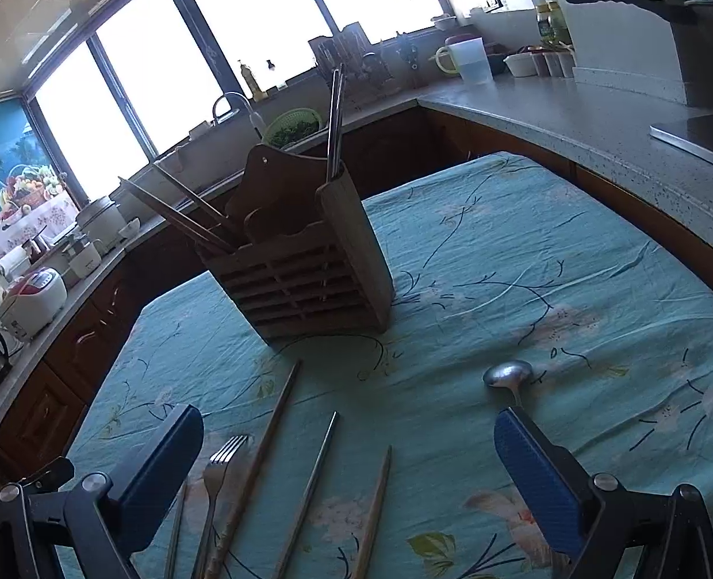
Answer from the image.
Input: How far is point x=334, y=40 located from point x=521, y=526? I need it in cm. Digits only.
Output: 171.9
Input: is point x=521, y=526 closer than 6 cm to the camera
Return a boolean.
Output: False
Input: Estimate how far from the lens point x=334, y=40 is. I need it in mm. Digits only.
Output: 1307
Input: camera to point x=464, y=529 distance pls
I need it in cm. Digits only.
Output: 14.7
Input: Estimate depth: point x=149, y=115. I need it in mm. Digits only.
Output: 1615
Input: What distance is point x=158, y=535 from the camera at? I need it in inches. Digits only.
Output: 7.9
